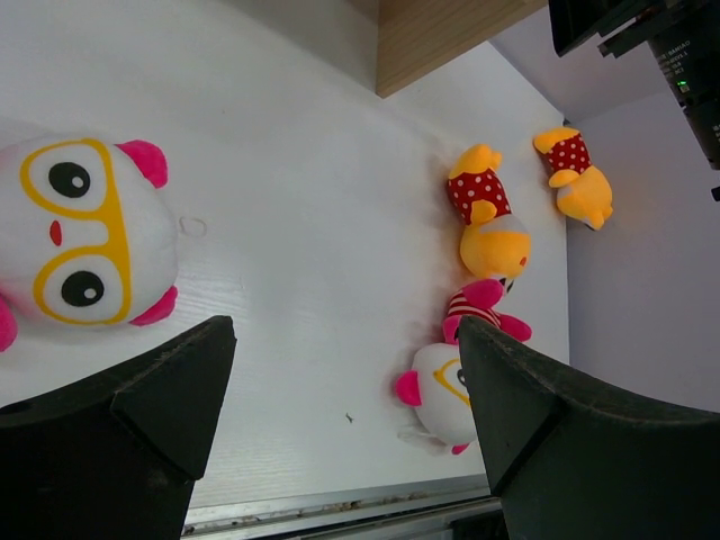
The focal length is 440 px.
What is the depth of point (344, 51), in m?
0.514
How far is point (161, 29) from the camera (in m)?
0.370
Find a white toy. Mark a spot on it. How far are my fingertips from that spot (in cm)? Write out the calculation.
Where the fingertips would meet: pixel (345, 324), depth: about 14.9 cm
White toy: pixel (433, 388), depth: about 47.8 cm
Ahead = object depth - fingertip depth = 47.8 - 14.9 = 32.9 cm
Right of the fingertips: about 8.2 cm
Down from the fingertips: about 10.6 cm
Distance = sqrt(ahead^2 + right^2 + down^2) = sqrt(32.9^2 + 8.2^2 + 10.6^2) = 35.5 cm
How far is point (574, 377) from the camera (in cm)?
9.0
